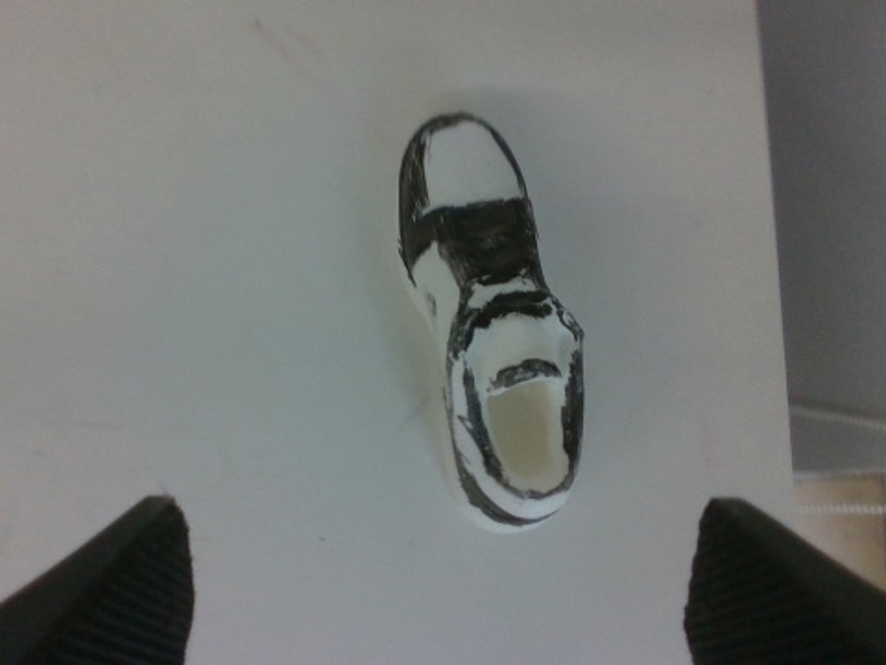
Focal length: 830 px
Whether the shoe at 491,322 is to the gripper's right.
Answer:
yes
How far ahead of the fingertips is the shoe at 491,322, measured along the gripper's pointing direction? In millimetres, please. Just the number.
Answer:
163
